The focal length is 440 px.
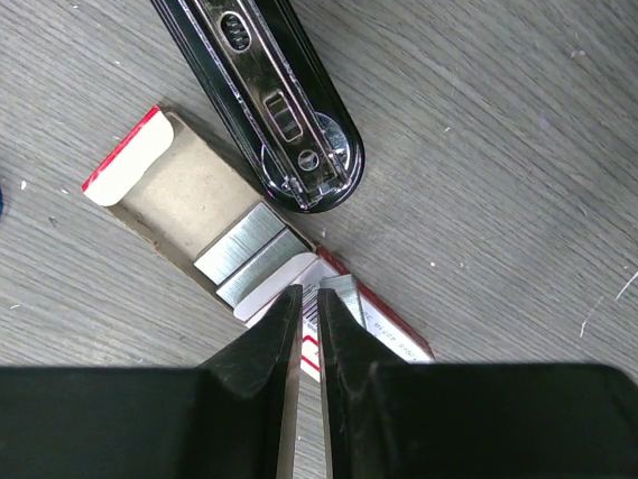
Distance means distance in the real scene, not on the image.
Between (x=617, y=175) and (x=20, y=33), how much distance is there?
206 mm

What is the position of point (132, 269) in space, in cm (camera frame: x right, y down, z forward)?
(-6.9, 1.1, 16.3)

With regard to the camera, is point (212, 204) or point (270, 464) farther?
point (212, 204)

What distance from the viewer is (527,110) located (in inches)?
5.94

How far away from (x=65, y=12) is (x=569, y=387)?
155 mm

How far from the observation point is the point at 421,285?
175 millimetres

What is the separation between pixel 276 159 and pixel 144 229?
0.061 metres

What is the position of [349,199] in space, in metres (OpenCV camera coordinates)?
(0.011, -0.014, 0.159)

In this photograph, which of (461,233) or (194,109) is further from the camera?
(461,233)

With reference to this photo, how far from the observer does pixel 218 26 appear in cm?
10.9

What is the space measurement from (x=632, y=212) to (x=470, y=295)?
0.069 metres

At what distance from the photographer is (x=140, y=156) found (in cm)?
13.7

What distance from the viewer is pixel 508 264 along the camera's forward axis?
17.4 centimetres

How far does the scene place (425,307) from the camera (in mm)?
179

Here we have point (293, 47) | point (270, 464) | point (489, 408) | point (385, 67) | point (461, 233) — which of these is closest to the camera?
point (489, 408)

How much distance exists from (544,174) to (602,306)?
70 mm

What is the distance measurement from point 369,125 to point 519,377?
4.91 inches

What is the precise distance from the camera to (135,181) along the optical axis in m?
0.140

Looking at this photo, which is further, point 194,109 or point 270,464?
point 194,109

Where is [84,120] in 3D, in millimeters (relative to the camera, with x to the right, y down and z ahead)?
(-76, -38, 141)

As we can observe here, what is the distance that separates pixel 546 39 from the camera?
0.142 metres

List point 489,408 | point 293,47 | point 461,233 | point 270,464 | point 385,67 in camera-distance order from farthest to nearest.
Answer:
point 461,233
point 385,67
point 293,47
point 270,464
point 489,408

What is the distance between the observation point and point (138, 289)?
166 mm
